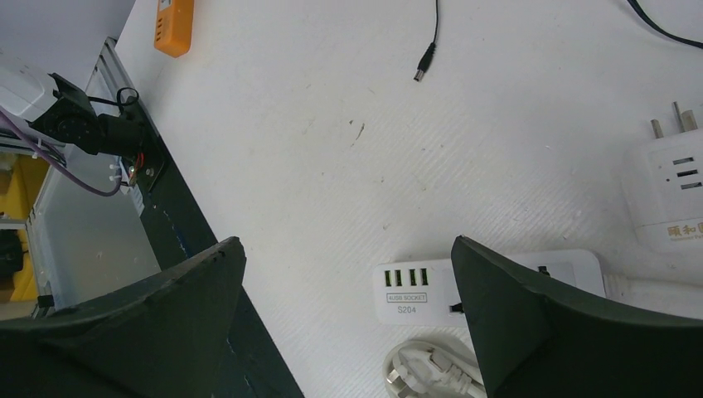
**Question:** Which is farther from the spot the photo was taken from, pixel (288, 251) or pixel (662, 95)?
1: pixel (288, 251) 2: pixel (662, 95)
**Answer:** 1

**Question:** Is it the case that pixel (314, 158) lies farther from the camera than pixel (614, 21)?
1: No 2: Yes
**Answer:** 2

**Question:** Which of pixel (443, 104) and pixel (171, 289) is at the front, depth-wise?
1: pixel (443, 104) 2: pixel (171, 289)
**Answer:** 2

